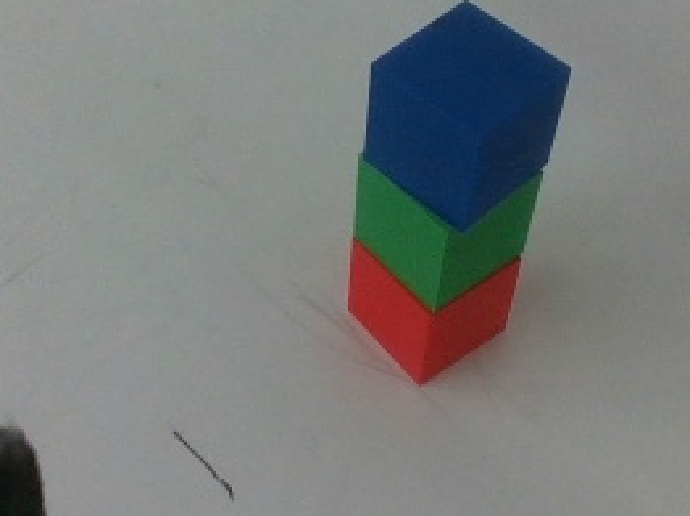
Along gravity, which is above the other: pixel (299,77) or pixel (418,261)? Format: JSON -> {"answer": "pixel (418,261)"}
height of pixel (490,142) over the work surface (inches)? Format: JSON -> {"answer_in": 5.2}
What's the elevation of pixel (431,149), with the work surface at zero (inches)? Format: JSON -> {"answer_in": 4.7}
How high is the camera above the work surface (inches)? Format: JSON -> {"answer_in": 16.5}
